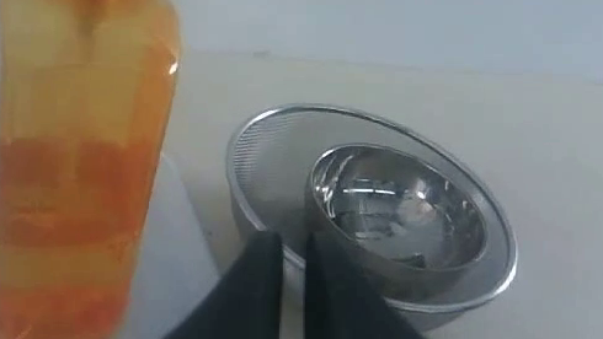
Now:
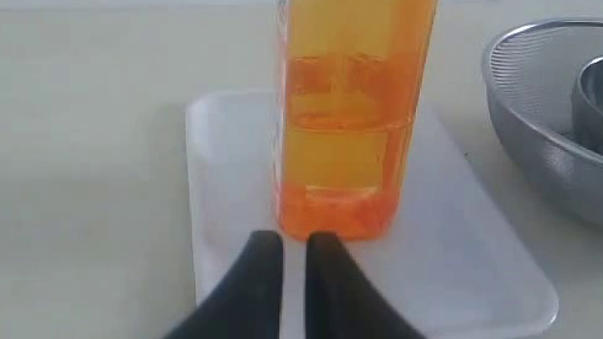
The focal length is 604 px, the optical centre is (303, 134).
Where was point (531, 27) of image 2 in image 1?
[275, 112]
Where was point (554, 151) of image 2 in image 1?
hidden
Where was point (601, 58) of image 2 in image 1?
[333, 149]
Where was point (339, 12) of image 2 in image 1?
[59, 132]
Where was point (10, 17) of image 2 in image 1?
out of view
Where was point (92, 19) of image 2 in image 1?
out of view
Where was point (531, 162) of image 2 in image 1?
hidden
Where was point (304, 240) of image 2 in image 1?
out of view
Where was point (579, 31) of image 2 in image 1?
[320, 117]
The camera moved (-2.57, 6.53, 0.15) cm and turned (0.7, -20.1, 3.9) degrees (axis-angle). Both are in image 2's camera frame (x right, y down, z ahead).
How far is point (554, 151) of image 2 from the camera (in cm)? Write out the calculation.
Match in image 1: hidden, so can't triangulate
Depth ≈ 35.2 cm
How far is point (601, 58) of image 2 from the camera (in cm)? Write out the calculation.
Match in image 1: (333, 149)
Lens distortion: small
Corrected for the turn = (333, 149) rotated by (-0.7, 20.1, -3.9) degrees = (560, 148)
Shift in y = 148 - 58 = 90 px
Pixels from centre = 148 - 134 = 14 px
Depth = (focal length * move down - pixels from centre * move ahead) / shift = (604 * 6.53 - 14 * 0.15) / 90 = (3944.12 - 2.1) / 90 = 3942.02 / 90 = 43.8 cm
